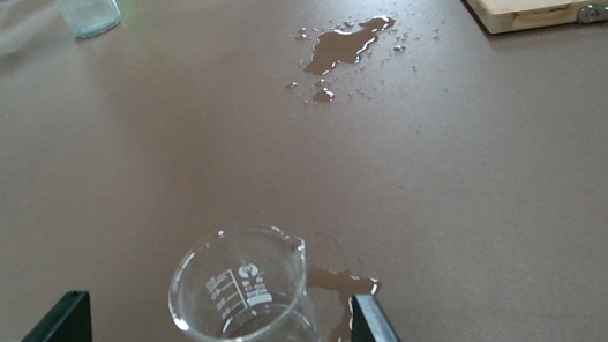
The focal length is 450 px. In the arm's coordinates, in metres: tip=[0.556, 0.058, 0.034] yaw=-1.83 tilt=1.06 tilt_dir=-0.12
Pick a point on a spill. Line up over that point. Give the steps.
Spill: pixel (339, 282)
Going straight down, the gripper lands at: (243, 340)
Gap right in the image ≈ 0.041 m
Gap up in the image ≈ 0.032 m
Image right, in the arm's axes = (cos(yaw), sin(yaw)) = (cos(-1.83), sin(-1.83)) = (-0.256, -0.967)
Image up, in the arm's axes = (-sin(yaw), cos(yaw)) = (0.967, -0.256)
Move = gap right * image right + gap up * image up = 0.041 * (-0.256, -0.967) + 0.032 * (0.967, -0.256) = (0.020, -0.048) m
Target = tip + move = (0.556, 0.058) + (0.020, -0.048) = (0.576, 0.010) m
Distance to move = sqrt(0.020^2 + (-0.048)^2) = 0.052 m
Lined up already (within 0.02 m)? 0.052 >= 0.02, so no
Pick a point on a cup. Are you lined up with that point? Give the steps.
Cup: pixel (240, 300)
Going straight down, the gripper lands at: (243, 340)
Gap right in the image ≈ -0.002 m
Gap up in the image ≈ 0.019 m
Image right, in the arm's axes = (cos(yaw), sin(yaw)) = (cos(-1.83), sin(-1.83)) = (-0.256, -0.967)
Image up, in the arm's axes = (-sin(yaw), cos(yaw)) = (0.967, -0.256)
Move = gap right * image right + gap up * image up = -0.002 * (-0.256, -0.967) + 0.019 * (0.967, -0.256) = (0.019, -0.003) m
Target = tip + move = (0.556, 0.058) + (0.019, -0.003) = (0.575, 0.055) m
Distance to move = sqrt(0.019^2 + (-0.003)^2) = 0.019 m
Lined up (within 0.02 m)? 0.019 < 0.02, so yes
